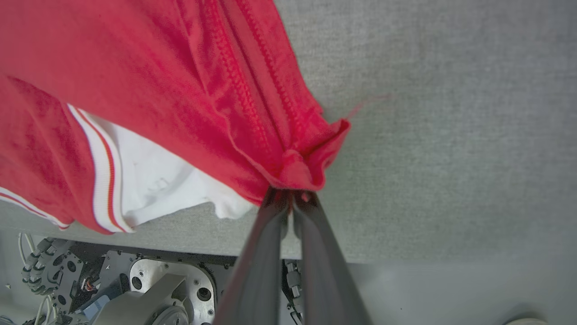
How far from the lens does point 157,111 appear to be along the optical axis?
11.1cm

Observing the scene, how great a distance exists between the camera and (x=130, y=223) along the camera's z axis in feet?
0.47

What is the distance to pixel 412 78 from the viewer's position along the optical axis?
10.2 centimetres

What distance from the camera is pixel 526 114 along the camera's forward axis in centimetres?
9.8

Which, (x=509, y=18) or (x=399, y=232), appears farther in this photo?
(x=399, y=232)

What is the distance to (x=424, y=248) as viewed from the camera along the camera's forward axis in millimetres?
127

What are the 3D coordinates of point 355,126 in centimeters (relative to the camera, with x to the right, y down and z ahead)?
(3.4, -1.7, 11.1)

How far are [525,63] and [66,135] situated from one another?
0.810 feet

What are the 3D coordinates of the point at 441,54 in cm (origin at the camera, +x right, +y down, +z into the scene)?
(6.9, -4.8, 9.8)

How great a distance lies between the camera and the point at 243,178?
110mm

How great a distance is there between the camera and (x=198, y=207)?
0.477 ft

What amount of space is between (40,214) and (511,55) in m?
0.30

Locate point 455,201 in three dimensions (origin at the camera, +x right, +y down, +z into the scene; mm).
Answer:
(89, 22, 115)

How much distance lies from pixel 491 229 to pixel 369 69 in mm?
109

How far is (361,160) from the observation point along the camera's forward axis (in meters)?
0.12

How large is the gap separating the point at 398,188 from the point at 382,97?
4.9 cm

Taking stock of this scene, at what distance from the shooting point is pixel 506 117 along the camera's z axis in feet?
0.33

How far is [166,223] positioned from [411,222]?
6.23 inches

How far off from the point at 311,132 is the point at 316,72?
2.9cm
